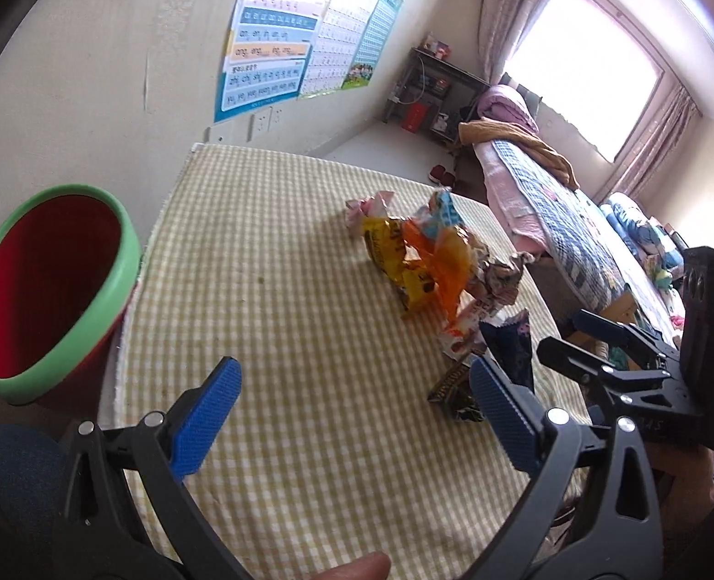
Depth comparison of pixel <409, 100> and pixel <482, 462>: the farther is pixel <409, 100>.
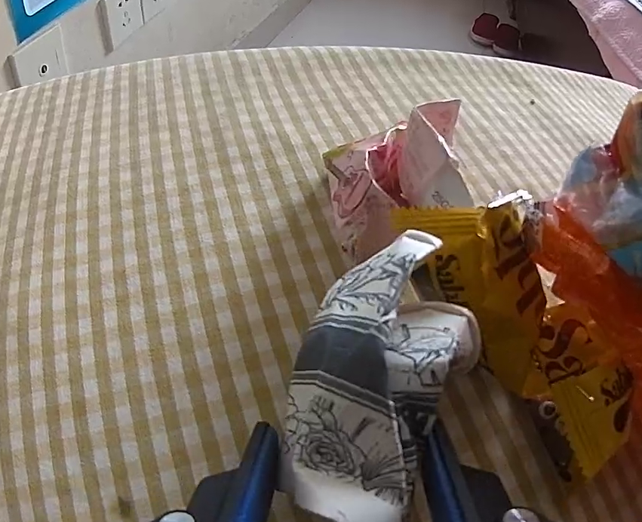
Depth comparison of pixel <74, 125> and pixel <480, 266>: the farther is pixel <74, 125>.
